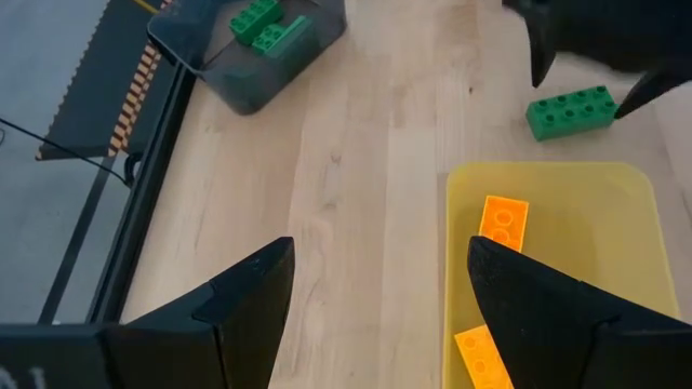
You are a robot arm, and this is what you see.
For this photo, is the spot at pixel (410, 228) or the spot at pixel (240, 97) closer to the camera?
The closer one is the spot at pixel (410, 228).
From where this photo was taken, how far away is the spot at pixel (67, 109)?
That's 1.713 metres.
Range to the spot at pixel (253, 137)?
0.382 metres or so.
